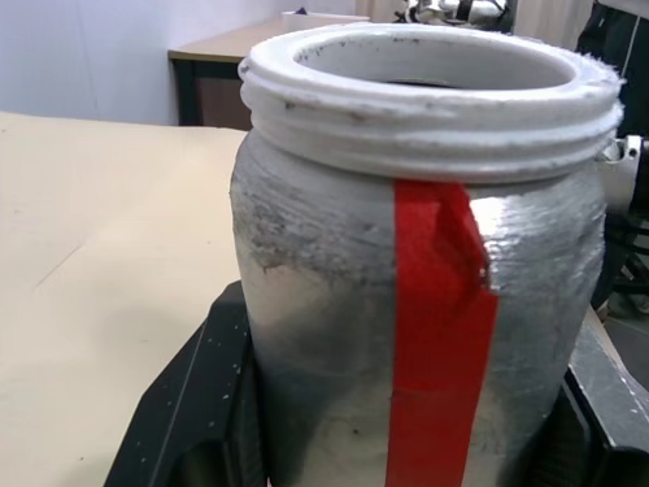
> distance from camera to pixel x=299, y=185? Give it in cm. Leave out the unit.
5.7
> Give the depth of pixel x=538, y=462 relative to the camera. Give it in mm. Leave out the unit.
66
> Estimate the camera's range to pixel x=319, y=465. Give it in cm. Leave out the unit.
6.5
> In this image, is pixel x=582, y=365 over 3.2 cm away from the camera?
yes
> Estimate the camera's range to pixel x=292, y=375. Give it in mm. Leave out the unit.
61
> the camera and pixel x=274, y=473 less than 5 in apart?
yes
